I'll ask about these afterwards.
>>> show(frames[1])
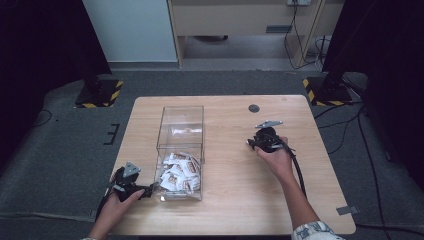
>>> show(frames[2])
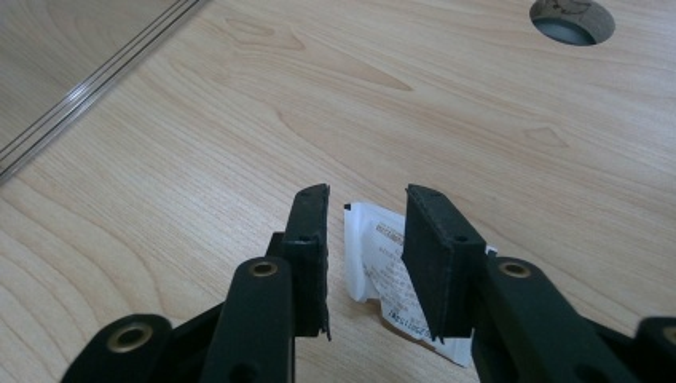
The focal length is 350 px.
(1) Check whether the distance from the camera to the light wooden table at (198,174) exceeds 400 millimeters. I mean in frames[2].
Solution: No.
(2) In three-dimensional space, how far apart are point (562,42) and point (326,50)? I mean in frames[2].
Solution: Roughly 145 millimeters.
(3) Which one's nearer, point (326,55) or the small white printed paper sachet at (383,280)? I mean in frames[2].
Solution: The small white printed paper sachet at (383,280).
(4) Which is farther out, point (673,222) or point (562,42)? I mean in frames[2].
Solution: Point (562,42).
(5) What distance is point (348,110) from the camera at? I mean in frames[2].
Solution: Roughly 189 millimeters.
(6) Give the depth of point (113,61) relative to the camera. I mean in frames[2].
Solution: Roughly 211 millimeters.
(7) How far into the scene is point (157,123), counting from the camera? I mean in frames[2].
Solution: Roughly 190 millimeters.
